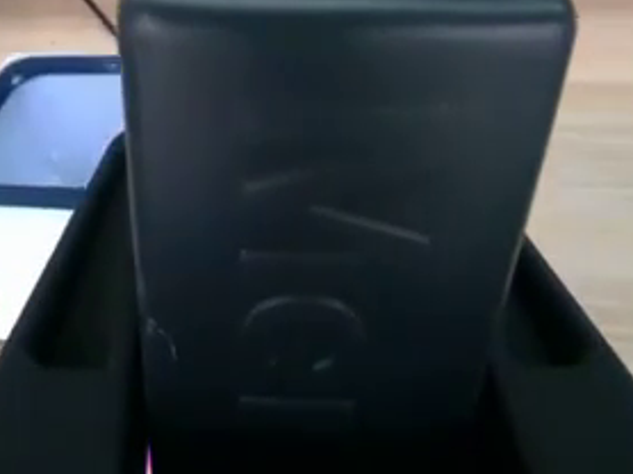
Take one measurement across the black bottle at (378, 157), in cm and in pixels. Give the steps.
Actual size ≈ 3.4 cm
Edge pixels: (130, 157), (543, 157)
Size in pixels = 543 - 130 = 413 px
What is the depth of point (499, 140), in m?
0.060
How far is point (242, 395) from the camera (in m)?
0.076
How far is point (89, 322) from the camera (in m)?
0.087
